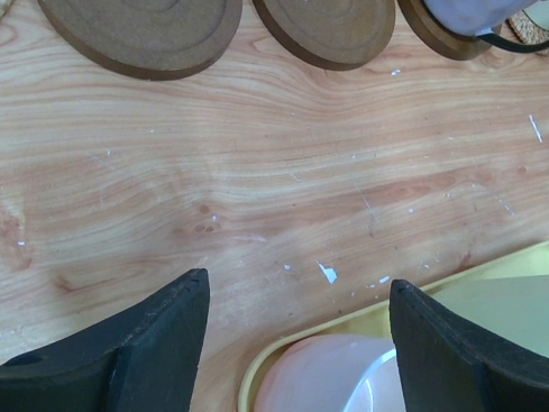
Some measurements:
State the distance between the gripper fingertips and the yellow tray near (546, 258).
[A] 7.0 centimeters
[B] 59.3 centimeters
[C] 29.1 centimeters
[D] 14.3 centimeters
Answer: [C]
